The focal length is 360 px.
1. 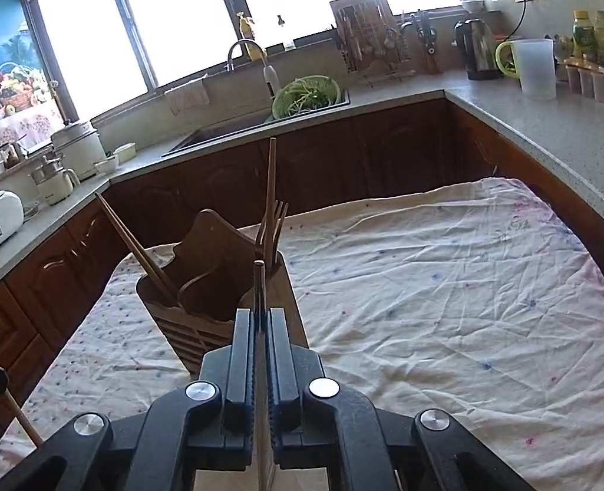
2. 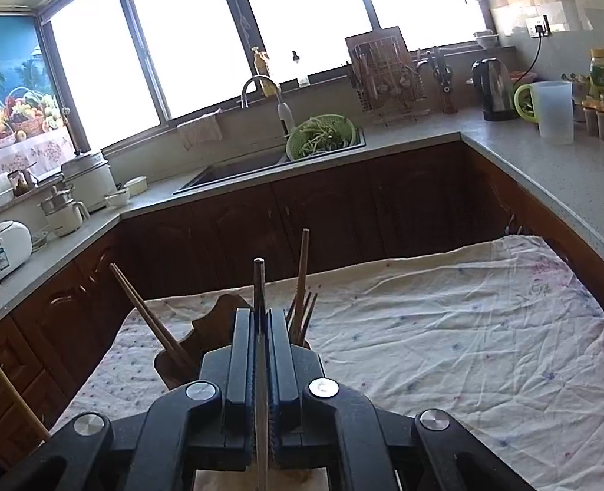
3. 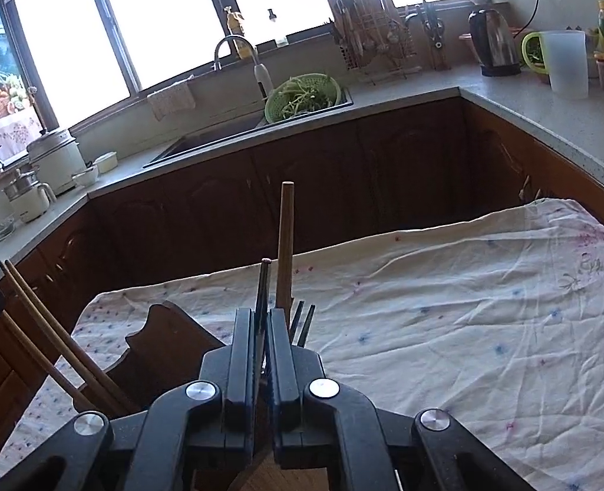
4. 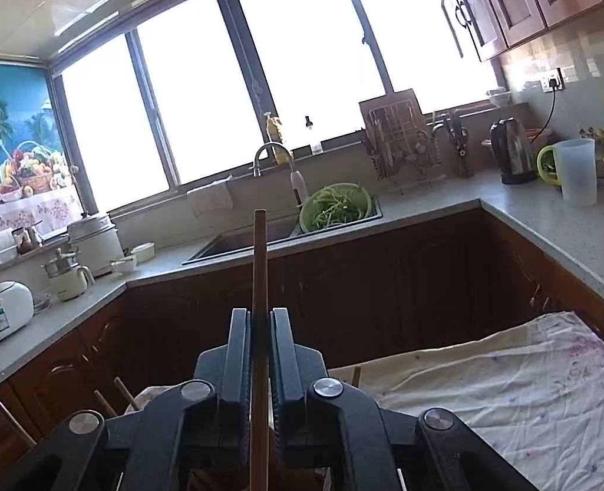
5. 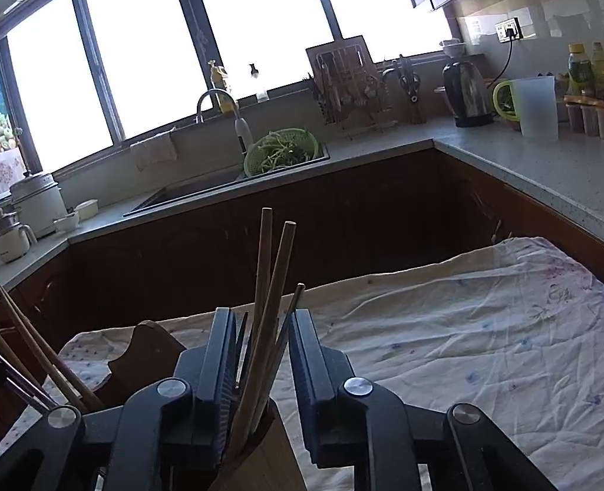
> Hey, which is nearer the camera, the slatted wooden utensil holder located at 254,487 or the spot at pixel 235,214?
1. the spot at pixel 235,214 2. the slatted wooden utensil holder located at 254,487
2.
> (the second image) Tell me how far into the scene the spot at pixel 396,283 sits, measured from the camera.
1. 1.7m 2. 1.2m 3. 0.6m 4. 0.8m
3.
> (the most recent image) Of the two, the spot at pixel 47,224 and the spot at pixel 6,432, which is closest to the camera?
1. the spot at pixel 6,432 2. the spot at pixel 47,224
1.
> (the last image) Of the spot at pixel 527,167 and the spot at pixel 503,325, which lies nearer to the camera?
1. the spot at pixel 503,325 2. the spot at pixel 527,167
1.
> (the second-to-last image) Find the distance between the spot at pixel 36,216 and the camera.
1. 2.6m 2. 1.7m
2.
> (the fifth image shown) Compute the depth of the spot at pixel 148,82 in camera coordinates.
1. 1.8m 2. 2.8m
1.
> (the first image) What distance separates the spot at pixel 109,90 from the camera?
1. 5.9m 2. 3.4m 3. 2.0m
3.
